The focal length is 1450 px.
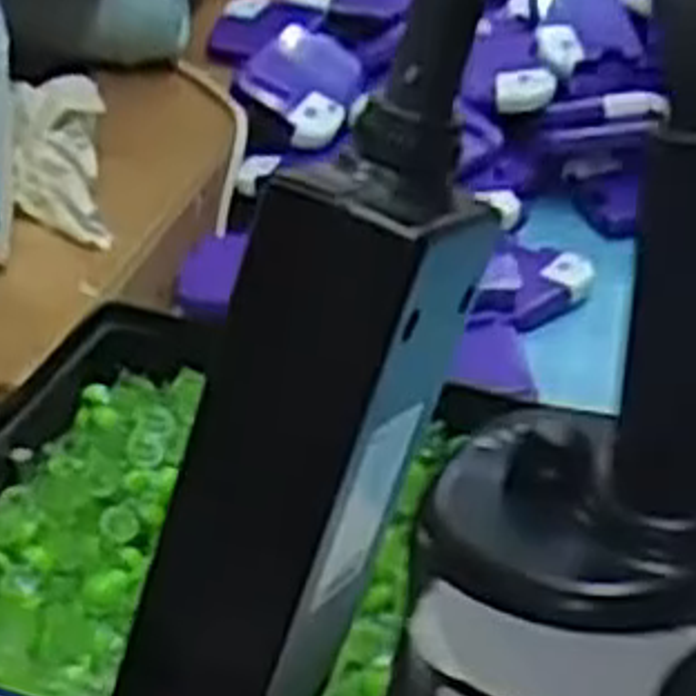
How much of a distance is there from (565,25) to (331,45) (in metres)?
0.15

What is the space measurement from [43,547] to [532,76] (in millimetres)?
381

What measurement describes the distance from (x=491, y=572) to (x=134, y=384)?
0.37 metres

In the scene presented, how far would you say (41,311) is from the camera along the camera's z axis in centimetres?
51.6

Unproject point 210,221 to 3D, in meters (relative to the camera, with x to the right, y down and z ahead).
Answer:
(-0.058, -0.053, 0.621)

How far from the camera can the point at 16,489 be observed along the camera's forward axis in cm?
45.6

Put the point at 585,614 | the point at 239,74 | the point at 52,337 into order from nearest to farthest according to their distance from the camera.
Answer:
the point at 585,614 < the point at 52,337 < the point at 239,74

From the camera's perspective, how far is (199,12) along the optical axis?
688 millimetres

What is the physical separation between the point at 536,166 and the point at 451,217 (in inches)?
17.88

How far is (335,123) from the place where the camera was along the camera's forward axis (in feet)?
2.17

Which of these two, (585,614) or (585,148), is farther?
(585,148)

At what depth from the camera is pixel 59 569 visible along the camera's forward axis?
0.44 m

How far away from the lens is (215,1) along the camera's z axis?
0.68 metres

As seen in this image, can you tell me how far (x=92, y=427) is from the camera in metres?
0.49

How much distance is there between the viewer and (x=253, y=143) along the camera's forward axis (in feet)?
2.15

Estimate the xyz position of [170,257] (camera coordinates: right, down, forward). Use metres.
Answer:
(-0.072, -0.037, 0.592)

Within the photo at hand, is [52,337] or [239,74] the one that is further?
[239,74]

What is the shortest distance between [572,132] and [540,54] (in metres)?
0.05

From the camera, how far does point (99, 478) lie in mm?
470

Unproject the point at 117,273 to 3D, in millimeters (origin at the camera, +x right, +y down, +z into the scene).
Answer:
(-85, -28, 537)

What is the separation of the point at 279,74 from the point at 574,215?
156 mm

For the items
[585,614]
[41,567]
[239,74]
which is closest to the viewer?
[585,614]
